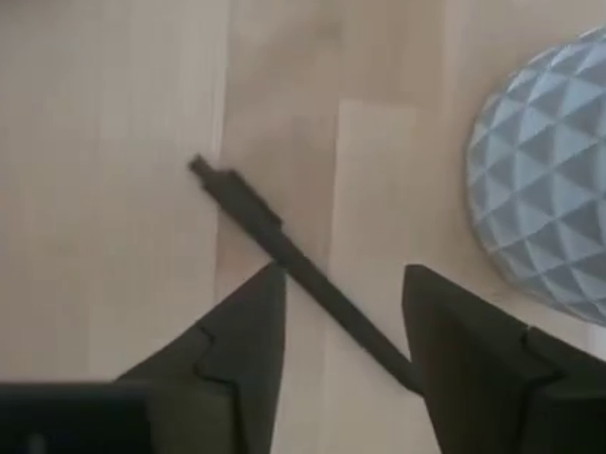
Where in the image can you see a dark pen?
[300,270]

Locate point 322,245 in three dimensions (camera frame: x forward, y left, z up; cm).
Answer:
(19.8, -0.8, -0.7)

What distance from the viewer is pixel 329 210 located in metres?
0.198

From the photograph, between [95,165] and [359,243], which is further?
[359,243]

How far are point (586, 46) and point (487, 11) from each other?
56mm

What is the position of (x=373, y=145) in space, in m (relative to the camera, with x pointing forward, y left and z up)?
(0.203, -0.030, 0.034)

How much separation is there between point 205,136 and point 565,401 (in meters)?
0.152

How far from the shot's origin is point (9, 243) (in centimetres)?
16.2

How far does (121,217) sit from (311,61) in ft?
0.314

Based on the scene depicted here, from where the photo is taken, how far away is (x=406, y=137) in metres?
0.207

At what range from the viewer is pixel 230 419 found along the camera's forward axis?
0.066 m

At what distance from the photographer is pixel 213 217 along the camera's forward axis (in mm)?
184

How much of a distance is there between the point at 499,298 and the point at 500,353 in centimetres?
17.0

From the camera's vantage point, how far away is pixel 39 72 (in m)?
0.162

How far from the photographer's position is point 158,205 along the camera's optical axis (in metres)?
0.177

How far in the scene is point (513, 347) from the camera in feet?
0.236

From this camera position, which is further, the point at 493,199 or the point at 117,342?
the point at 493,199
